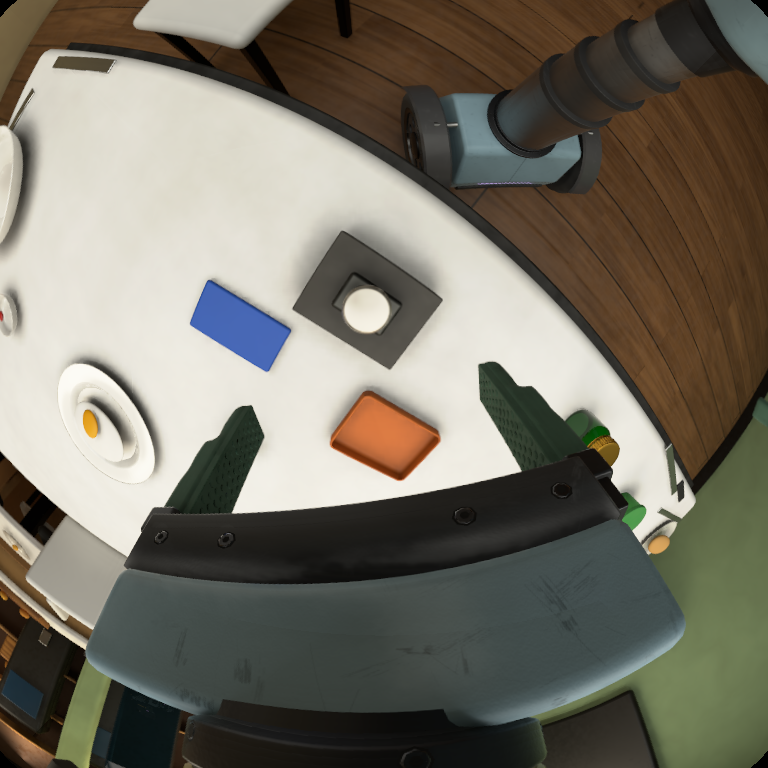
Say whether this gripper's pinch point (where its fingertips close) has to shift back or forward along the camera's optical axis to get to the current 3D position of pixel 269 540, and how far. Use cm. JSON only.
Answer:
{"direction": "back", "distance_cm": 9.5}

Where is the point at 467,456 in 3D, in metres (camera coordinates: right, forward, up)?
(0.131, 0.484, -0.114)

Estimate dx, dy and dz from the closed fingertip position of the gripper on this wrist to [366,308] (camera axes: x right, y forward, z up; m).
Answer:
(-0.007, 0.143, 0.080)

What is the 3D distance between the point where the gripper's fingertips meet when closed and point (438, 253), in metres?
0.267

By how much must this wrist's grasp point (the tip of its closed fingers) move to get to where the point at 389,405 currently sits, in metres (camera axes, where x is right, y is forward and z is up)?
(0.016, 0.265, -0.019)

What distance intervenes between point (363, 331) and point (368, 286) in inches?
1.73

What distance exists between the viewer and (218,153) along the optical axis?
27.9 cm

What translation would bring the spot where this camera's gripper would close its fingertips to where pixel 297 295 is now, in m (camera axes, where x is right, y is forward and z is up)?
(-0.095, 0.214, 0.116)

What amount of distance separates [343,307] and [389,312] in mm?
44

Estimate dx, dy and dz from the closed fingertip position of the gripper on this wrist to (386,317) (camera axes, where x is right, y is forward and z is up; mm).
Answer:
(12, 148, 72)

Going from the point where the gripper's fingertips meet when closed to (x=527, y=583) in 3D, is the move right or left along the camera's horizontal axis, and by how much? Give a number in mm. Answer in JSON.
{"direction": "right", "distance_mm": 31}

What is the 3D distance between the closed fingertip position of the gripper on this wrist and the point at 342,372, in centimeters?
26.6

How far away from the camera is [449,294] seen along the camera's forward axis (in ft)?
1.226

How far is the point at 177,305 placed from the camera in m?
0.359

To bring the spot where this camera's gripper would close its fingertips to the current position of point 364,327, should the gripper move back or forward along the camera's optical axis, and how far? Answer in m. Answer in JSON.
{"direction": "forward", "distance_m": 0.151}

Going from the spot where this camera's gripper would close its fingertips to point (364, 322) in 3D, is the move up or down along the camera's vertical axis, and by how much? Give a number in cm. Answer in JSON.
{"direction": "up", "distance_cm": 6.8}

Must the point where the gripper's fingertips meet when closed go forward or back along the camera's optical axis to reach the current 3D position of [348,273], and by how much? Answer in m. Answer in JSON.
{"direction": "forward", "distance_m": 0.162}

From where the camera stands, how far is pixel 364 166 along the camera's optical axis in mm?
304

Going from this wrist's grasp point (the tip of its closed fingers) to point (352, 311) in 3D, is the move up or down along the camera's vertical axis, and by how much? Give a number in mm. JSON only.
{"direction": "up", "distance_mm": 77}

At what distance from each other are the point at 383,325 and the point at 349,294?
0.044m
